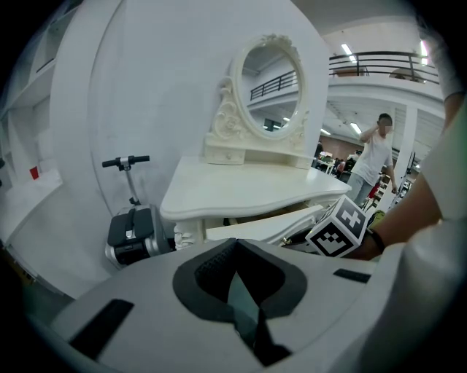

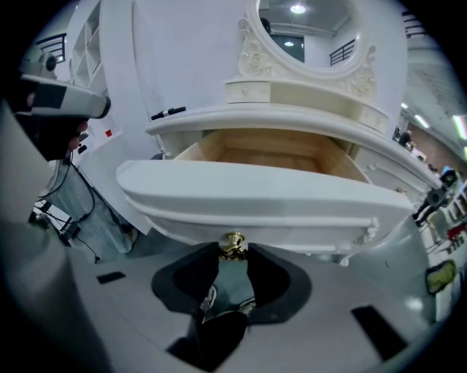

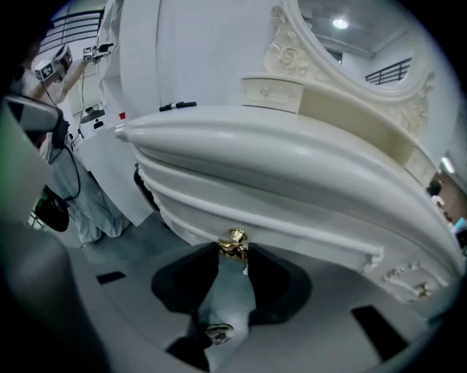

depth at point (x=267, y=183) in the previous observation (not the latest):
0.079 m
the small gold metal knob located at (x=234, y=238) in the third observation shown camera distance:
0.101 m
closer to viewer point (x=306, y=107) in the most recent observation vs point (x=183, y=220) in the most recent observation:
point (x=183, y=220) in the most recent observation
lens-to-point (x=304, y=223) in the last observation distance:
0.078 m
